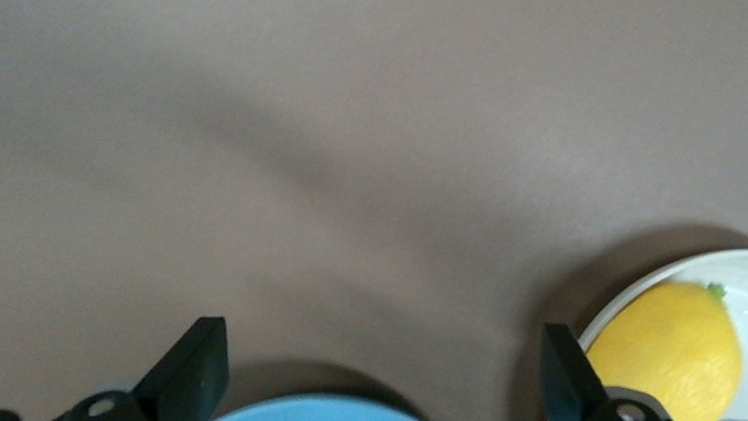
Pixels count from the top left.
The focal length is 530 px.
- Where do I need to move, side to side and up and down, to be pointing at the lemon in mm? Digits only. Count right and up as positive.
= [127, -41]
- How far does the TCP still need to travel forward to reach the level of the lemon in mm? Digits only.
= 77
